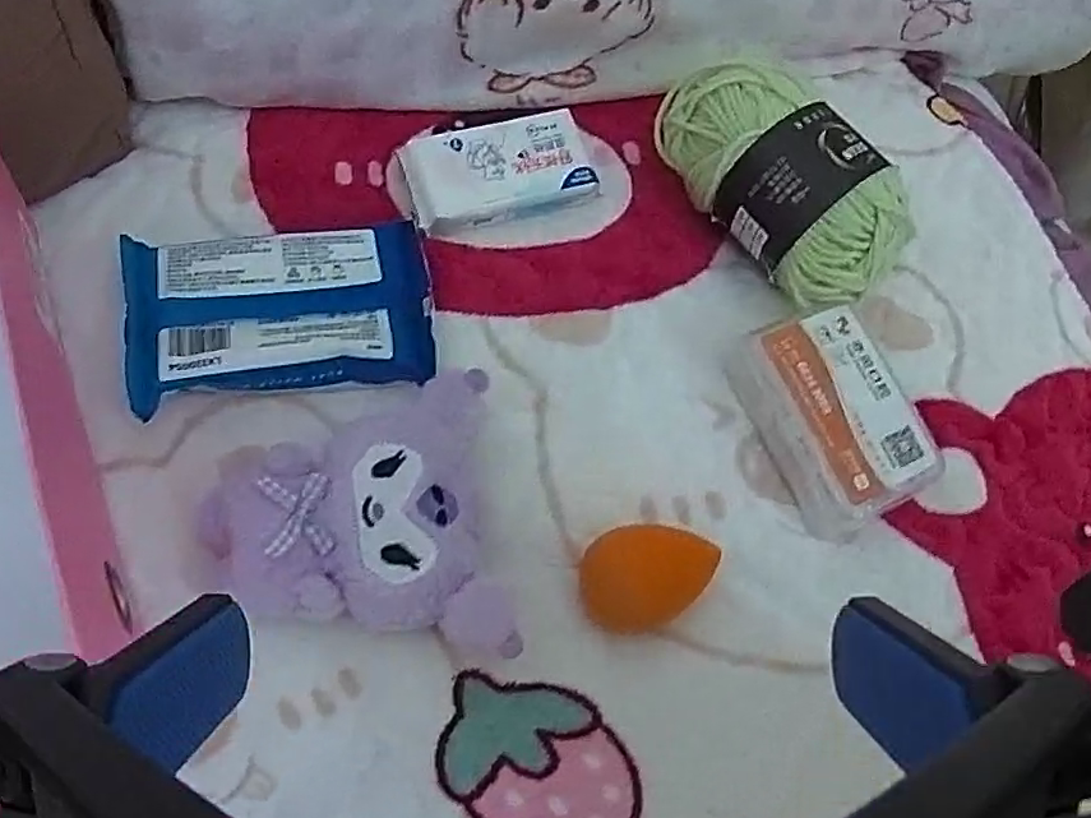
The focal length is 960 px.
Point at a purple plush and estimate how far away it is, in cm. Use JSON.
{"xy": [361, 523], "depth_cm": 31.6}
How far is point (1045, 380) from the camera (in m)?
0.421
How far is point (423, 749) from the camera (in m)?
0.319
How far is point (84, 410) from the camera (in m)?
0.350
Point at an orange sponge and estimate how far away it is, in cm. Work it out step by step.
Position in the image: (642, 574)
Endpoints: (577, 579), (715, 579)
Apparent span = 715 - 577 = 138 px
Actual span ≈ 5.2 cm
Depth = focal length * actual span / apparent span = 960 * 5.2 / 138 = 36.2 cm
